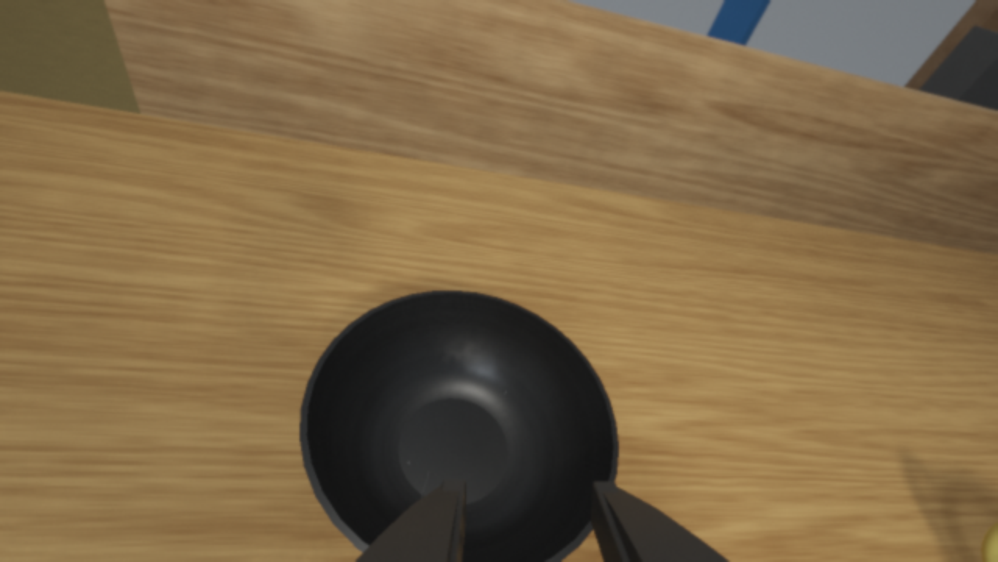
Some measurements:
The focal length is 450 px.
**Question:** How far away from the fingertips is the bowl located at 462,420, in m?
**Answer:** About 0.152 meters from the bowl located at 462,420.

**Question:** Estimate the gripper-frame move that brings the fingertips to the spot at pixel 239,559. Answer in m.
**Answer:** Head 0.121 meters to the left, 0.075 meters down and 0.072 meters forward.

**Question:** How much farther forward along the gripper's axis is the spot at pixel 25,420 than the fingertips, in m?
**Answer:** Roughly 0.099 meters ahead of the tips.

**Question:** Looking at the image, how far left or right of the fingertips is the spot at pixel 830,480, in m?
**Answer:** My estimate is 0.214 meters to the right.

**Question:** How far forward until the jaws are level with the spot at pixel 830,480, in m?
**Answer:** Roughly 0.168 meters ahead of the tips.

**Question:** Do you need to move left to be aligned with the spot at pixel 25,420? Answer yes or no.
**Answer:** yes

